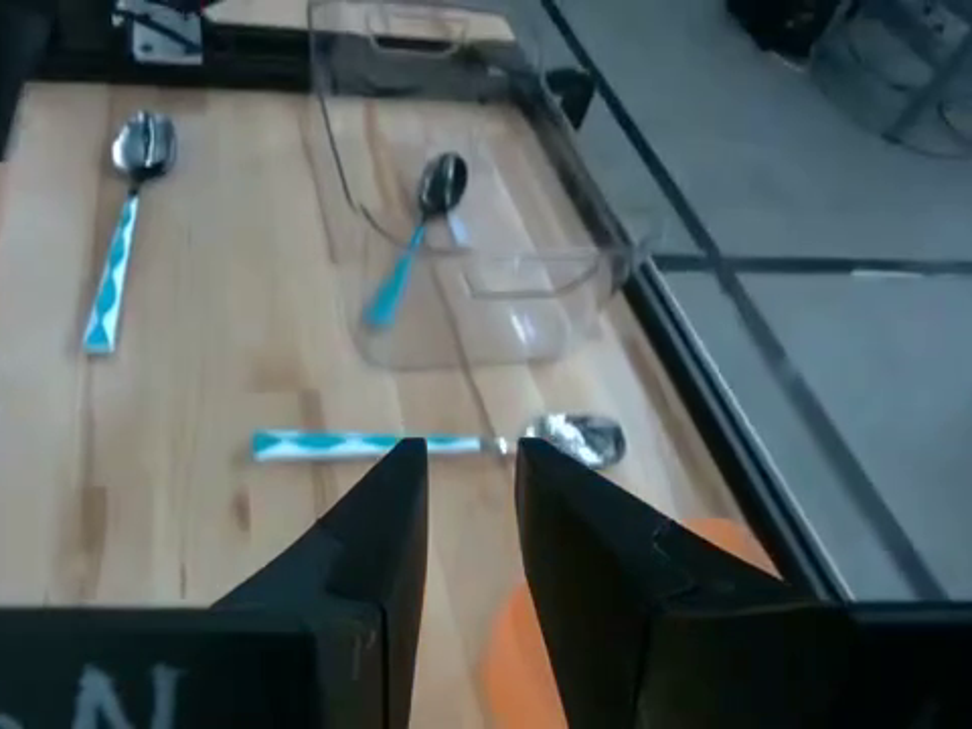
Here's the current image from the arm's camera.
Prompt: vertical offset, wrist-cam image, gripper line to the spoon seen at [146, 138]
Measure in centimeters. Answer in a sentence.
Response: Nudge it 3.9 cm up.

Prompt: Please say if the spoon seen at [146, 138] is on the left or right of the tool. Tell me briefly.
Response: From what I can see, left.

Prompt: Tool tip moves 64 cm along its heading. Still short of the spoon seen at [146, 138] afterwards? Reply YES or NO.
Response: NO

